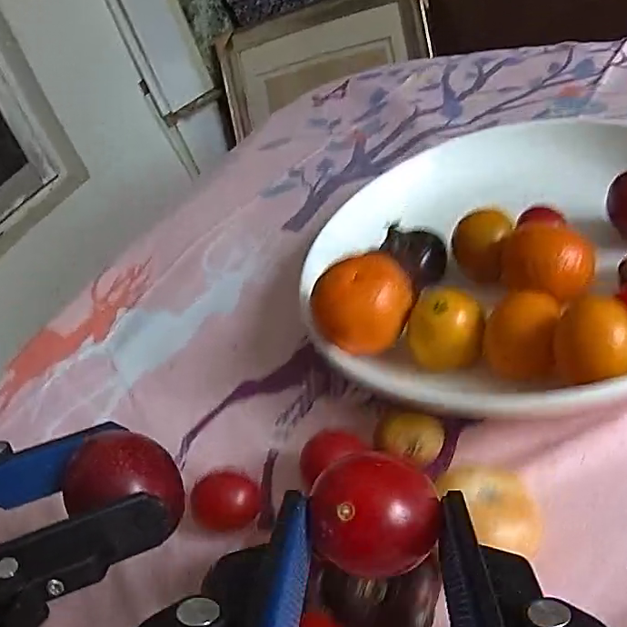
Question: Tap the red fruit seen at 111,467 on its side nearest the orange seen at 363,294. Does it scoot left or right as the camera sees it?
Answer: left

Question: With pixel columns counted from the left edge, is the centre column minus the red fruit seen at 111,467's column positive or negative?
Answer: positive

Question: Would the right arm have the shorter reach to the white bowl seen at 561,164, if arms stood at the photo's left and right edges?
Answer: yes

Question: If the image were mirrored left to right before planning, on which side, right or left, would the white bowl seen at 561,164 appear?
Answer: left

